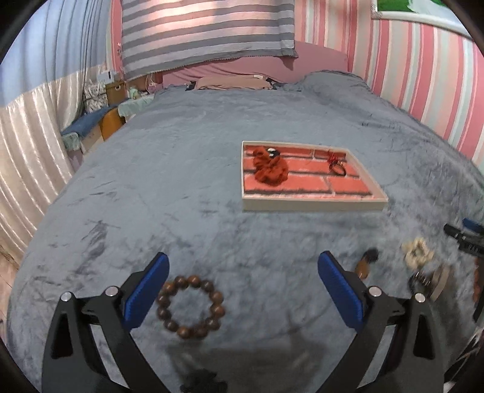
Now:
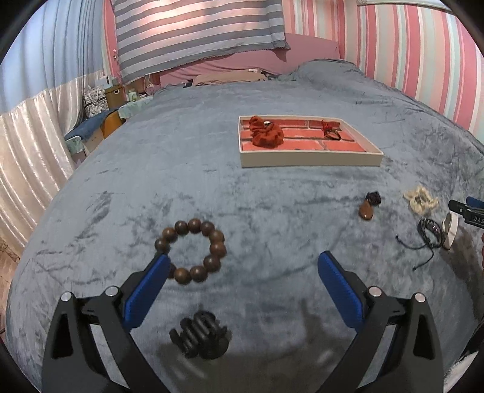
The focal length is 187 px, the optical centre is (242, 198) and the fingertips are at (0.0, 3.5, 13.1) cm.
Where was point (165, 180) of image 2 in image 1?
[162, 217]
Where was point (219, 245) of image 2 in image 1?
[218, 307]
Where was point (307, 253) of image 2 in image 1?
[300, 316]
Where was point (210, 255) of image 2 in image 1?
[210, 317]
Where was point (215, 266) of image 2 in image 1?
[215, 327]
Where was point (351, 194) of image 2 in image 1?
[351, 250]
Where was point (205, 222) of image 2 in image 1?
[205, 280]
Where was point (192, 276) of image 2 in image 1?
[194, 334]
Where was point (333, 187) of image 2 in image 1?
[333, 241]
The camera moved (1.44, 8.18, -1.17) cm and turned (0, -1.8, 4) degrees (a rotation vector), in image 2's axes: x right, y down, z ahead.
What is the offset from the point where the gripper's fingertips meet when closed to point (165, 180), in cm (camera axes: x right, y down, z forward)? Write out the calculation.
In image 1: (162, 217)
Lens distortion: too large to triangulate
Depth by eye ~ 34.1 cm
Right of the camera ~ -15.1 cm
Down from the camera ~ -3.6 cm
From the fingertips = (right, down, depth) - fingertips = (-15.1, -3.6, 34.1) - (0.0, 3.5, 13.1) = (-15.1, -7.1, 21.0) cm
Would closing now pinch that exact spot? no
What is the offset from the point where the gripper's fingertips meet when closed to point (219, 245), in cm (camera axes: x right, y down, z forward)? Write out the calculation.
In image 1: (218, 307)
Lens distortion: too large to triangulate
Depth by eye ~ 21.4 cm
Right of the camera = (x - centre x) * depth / focal length = (219 - 242) * 21.4 / 187 = -2.6 cm
Down from the camera = (y - centre y) * depth / focal length = (245 - 198) * 21.4 / 187 = 5.4 cm
From the fingertips = (right, down, depth) - fingertips = (-2.6, 5.4, 21.4) - (0.0, 3.5, 13.1) = (-2.6, 1.9, 8.3) cm
Would closing now pinch that exact spot? no
